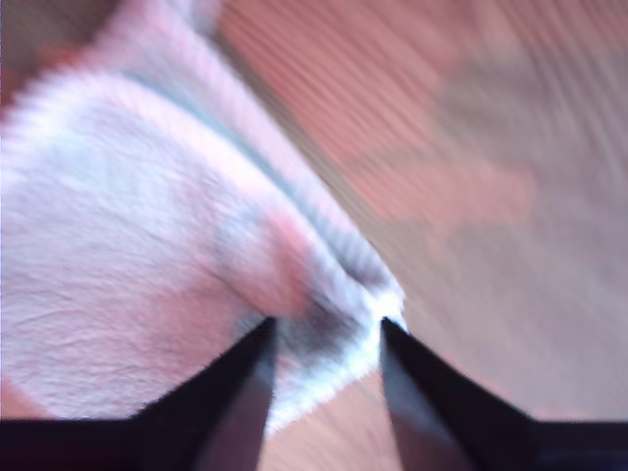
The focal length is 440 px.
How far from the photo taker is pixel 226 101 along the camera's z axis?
6.45 inches

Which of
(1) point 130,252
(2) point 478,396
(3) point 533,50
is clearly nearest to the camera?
(2) point 478,396

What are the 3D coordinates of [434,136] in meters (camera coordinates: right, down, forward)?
(0.042, -0.037, 0.163)

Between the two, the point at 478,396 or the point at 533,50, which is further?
the point at 533,50

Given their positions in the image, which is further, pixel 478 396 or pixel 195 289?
pixel 195 289

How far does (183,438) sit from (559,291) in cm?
15.4

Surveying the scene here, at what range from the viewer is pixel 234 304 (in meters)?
0.178

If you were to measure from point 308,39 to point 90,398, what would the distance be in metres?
0.180

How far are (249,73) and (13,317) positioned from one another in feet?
0.475

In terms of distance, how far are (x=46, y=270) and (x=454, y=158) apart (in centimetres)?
17.0

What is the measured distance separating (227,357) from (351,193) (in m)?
0.088

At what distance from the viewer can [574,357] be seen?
0.581ft

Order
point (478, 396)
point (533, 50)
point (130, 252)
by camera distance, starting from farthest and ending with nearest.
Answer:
point (130, 252) > point (533, 50) > point (478, 396)

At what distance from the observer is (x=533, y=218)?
16.6cm

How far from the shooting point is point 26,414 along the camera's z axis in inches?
8.37

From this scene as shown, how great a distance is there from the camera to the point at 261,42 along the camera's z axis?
0.161 metres

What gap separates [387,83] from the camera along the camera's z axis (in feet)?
0.524

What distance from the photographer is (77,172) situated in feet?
0.565

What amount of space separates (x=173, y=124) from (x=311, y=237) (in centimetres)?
6.6

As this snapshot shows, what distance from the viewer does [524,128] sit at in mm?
159

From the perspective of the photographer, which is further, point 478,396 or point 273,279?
point 273,279

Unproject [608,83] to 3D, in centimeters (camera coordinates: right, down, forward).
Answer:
(9.9, -5.3, 15.2)

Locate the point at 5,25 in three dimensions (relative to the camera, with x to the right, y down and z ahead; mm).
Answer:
(-121, -82, 169)
